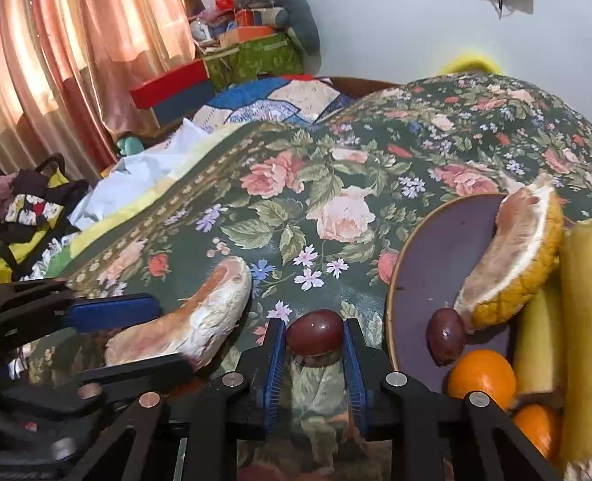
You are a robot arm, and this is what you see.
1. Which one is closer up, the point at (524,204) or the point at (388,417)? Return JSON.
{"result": "point at (388,417)"}
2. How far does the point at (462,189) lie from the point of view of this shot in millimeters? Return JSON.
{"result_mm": 196}
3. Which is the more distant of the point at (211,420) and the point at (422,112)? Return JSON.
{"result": "point at (422,112)"}
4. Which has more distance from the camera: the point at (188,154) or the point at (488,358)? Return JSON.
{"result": "point at (188,154)"}
